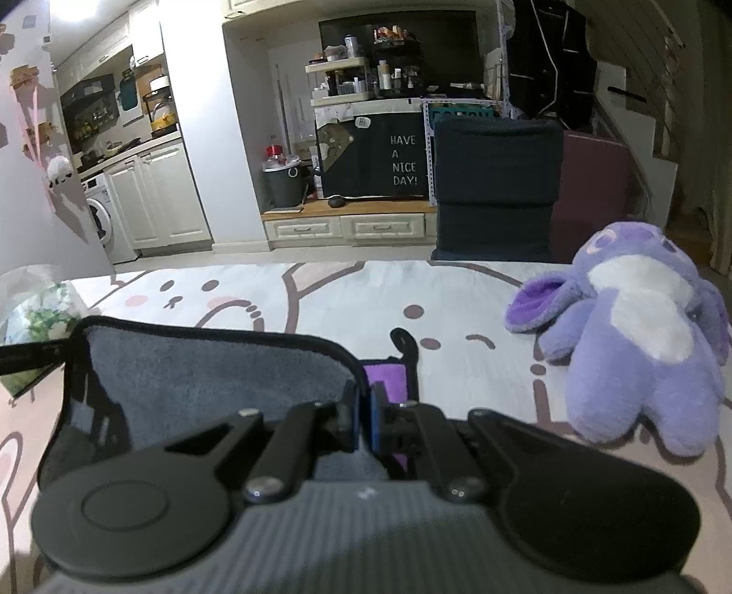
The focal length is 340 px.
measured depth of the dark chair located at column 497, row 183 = 34.1 inches
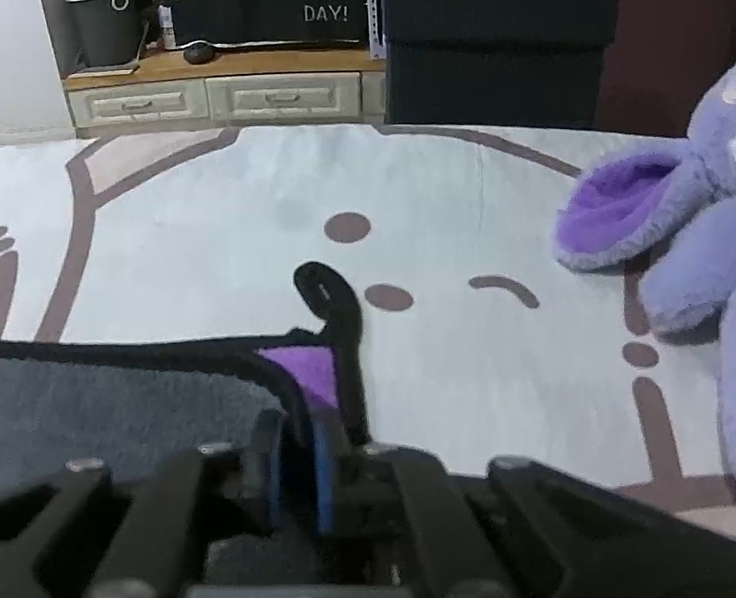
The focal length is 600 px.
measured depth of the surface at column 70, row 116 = 71.0 inches
